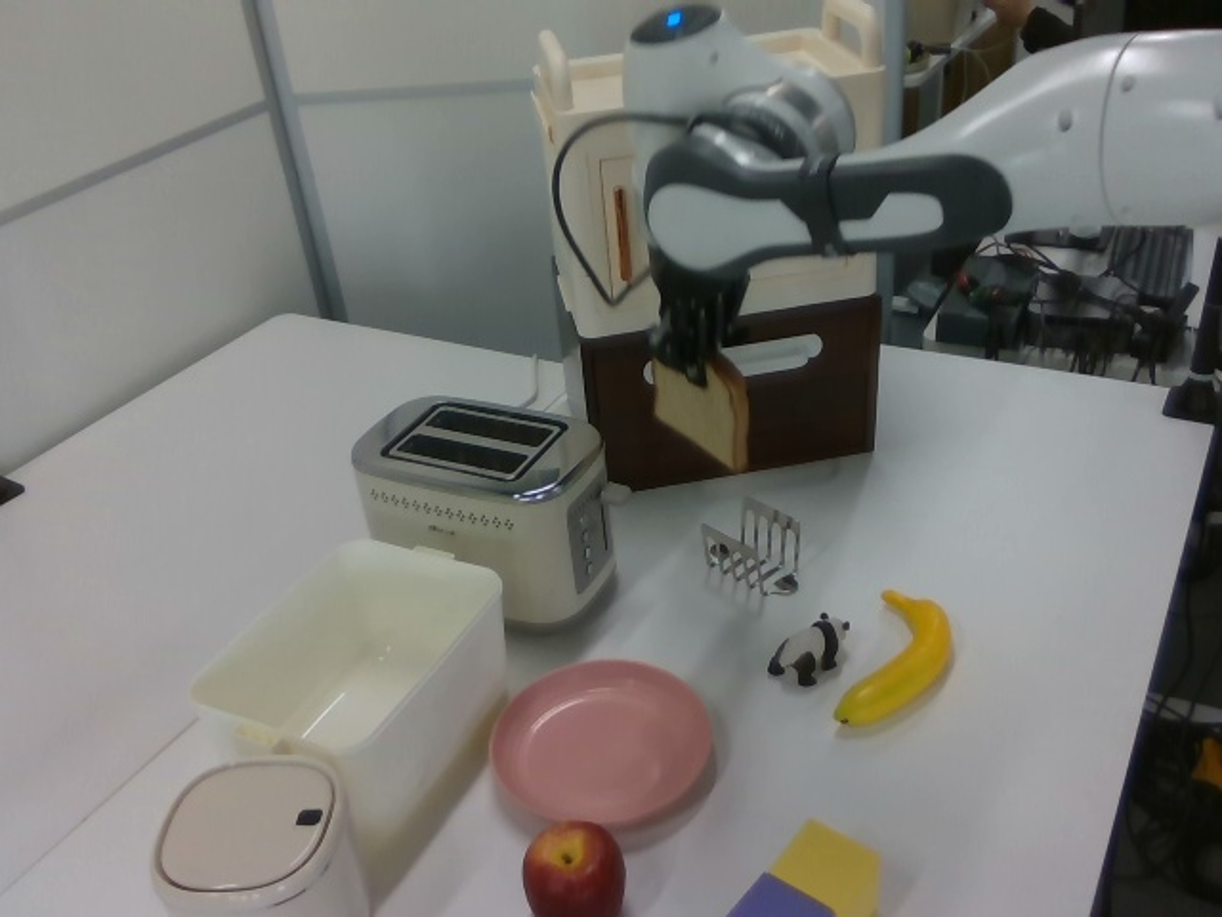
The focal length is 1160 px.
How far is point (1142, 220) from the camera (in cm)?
67.6
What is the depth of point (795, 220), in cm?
75.5
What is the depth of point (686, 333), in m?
1.055
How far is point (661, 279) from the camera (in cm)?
100.0
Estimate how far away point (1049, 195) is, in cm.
68.5
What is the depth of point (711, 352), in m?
1.096
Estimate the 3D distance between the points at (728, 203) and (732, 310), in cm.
31.0
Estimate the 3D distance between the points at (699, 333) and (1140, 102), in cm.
46.2
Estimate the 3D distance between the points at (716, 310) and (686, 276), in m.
0.079
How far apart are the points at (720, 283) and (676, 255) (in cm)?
17.6
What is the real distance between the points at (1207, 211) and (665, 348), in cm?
46.8
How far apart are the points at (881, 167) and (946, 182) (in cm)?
4.2
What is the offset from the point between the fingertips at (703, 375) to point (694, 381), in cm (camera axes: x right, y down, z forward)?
-1.1, 0.7, -2.2
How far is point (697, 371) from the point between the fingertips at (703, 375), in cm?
2.8
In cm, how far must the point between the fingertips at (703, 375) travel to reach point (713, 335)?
4.7
